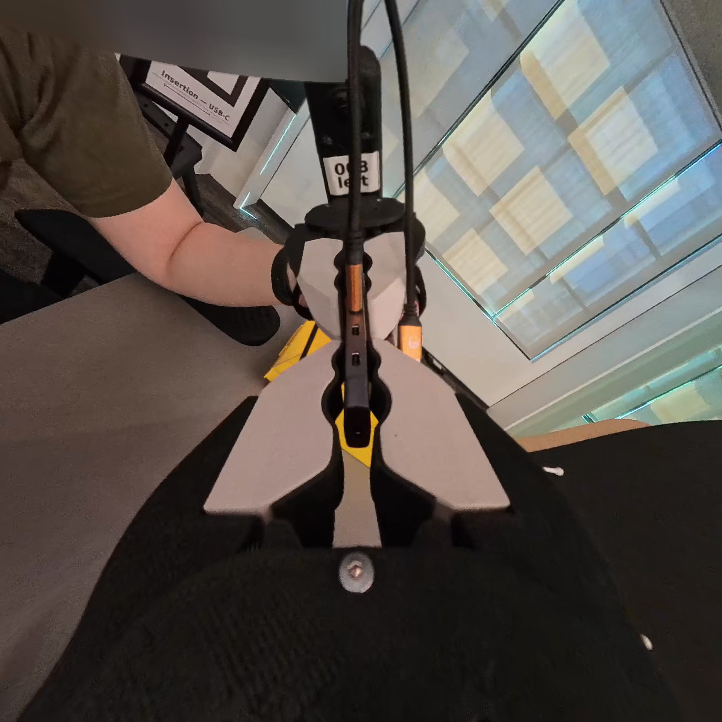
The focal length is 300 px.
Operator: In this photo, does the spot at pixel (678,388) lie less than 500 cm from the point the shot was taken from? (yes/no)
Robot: yes
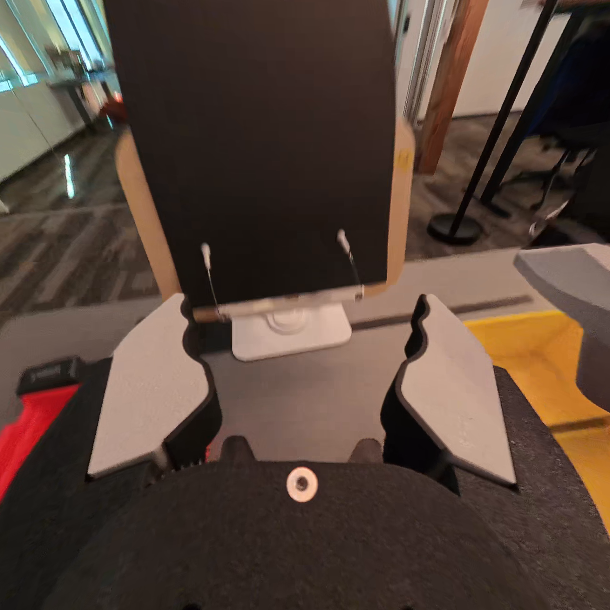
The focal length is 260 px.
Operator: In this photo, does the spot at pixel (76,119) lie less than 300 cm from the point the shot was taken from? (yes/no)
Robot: no
